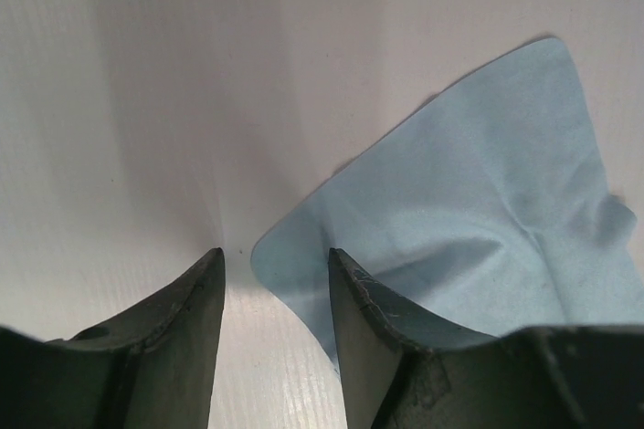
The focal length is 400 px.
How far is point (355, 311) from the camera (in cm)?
9.3
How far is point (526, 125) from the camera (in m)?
0.139
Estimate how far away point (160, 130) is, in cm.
13.8
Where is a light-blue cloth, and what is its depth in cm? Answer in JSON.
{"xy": [470, 210], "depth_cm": 14.8}
